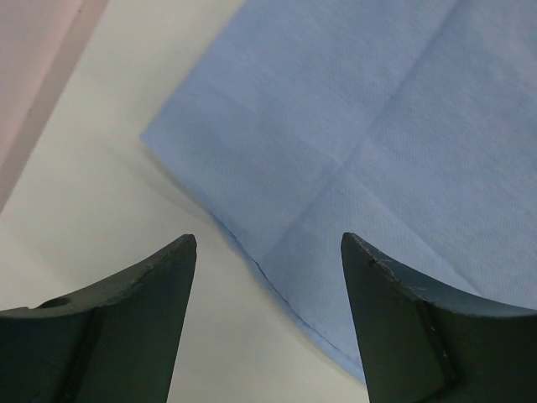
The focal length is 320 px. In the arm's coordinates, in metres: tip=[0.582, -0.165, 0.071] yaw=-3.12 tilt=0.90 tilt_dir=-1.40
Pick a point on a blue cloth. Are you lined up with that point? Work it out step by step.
Blue cloth: pixel (377, 119)
Spot straight below the gripper: (276, 231)
Offset right in the image ≈ 0.056 m
Offset up in the image ≈ 0.062 m
Image right, in the arm's axes = (cos(yaw), sin(yaw)) = (cos(-3.12), sin(-3.12)) = (-1.000, -0.022)
Image up, in the arm's axes = (-sin(yaw), cos(yaw)) = (0.022, -1.000)
Move = offset right × image right + offset up × image up = 0.056 × (-1.000, -0.022) + 0.062 × (0.022, -1.000) = (-0.055, -0.063) m
Goal = tip + move = (0.582, -0.165) + (-0.055, -0.063) = (0.527, -0.228) m
Length of the move = √((-0.055)² + (-0.063)²) = 0.084 m
Lined up (within 0.02 m)? 0.084 ≥ 0.02, so no
